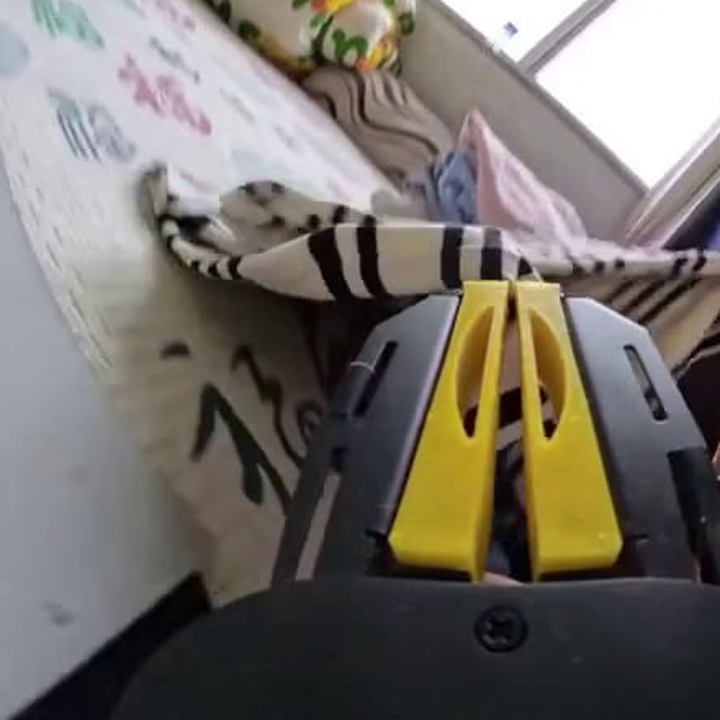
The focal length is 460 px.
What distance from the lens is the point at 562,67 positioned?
140.3 cm

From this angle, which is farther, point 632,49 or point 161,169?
point 632,49

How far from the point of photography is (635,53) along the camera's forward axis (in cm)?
126.7

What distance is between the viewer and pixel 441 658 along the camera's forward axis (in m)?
0.05

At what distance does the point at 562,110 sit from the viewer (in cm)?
128.6

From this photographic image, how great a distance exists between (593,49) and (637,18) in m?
0.25

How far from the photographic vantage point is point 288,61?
3.714 feet

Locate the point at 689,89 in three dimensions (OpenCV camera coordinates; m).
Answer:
(1.189, -1.012, 1.198)

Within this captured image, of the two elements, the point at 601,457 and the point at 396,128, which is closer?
the point at 601,457

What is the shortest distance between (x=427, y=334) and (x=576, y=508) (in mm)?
50

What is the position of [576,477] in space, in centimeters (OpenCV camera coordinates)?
(3.4, 2.1, 7.0)

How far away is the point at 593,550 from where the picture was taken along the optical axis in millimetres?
60

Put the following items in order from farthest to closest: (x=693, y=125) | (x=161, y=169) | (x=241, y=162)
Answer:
(x=693, y=125), (x=241, y=162), (x=161, y=169)

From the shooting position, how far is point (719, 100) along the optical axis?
1153mm

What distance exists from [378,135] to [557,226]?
74.9cm

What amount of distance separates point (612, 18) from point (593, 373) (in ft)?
6.58

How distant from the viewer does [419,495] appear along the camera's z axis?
0.07m

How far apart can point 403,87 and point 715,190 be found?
39.66 inches

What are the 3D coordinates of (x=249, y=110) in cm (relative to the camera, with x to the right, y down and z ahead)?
(-17.6, -33.5, 59.6)

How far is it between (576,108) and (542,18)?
0.43m

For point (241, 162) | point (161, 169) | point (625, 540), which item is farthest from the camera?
point (241, 162)

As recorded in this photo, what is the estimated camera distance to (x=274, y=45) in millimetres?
1077

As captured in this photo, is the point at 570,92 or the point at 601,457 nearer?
the point at 601,457
